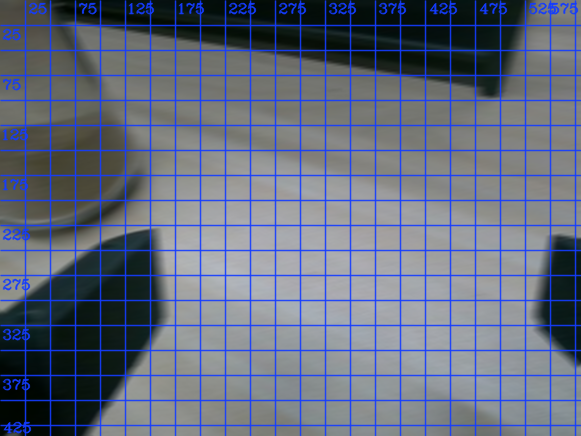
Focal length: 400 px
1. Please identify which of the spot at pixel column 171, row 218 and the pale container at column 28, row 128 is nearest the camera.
the pale container at column 28, row 128
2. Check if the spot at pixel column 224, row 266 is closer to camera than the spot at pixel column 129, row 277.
nope
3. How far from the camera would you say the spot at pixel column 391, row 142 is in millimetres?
about 282 millimeters
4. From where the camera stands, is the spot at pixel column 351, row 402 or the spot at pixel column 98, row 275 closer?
the spot at pixel column 98, row 275
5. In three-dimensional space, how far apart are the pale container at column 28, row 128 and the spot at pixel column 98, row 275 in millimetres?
about 177 millimeters
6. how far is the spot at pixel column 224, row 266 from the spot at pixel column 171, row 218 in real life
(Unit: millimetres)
about 54 millimeters
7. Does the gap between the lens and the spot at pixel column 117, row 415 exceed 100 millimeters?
yep
